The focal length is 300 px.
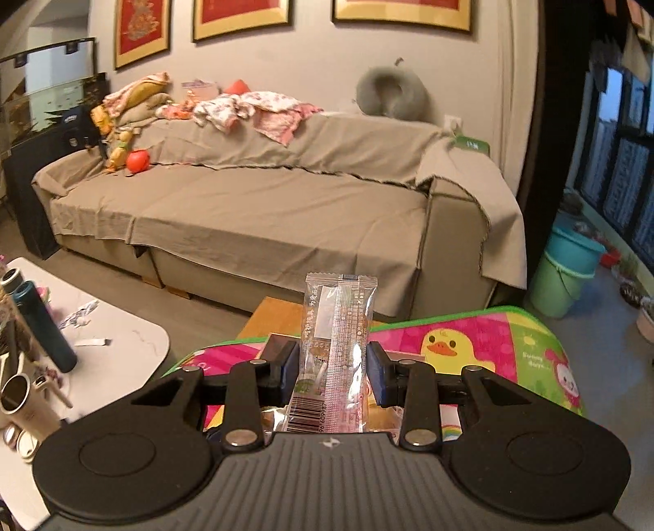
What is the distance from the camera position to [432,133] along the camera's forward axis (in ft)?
3.843

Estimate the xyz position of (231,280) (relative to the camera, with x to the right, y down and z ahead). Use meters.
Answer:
(-0.364, 0.028, 1.071)

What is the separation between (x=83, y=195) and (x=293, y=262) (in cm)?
142.4

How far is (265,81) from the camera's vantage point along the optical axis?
1.437 meters

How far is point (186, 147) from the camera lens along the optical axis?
151.9 centimetres

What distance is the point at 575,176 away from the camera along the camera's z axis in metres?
2.659

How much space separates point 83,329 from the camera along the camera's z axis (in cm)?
57.7

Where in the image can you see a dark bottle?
(41, 323)

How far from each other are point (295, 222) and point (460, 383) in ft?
2.975

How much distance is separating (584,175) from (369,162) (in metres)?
3.140

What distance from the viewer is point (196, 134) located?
146.2cm

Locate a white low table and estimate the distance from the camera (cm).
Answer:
(123,347), 54.9 cm

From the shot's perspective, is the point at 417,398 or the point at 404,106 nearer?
the point at 417,398

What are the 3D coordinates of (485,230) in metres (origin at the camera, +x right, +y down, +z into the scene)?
(0.390, -0.105, 0.698)

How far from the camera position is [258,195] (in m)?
1.124

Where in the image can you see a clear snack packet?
[335, 327]

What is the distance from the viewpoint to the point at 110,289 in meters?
1.297

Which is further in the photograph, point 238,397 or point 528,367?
point 528,367

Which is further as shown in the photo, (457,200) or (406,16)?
(406,16)

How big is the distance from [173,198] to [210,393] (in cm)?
129.5

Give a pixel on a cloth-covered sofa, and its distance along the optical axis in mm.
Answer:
(266,213), 1004 mm
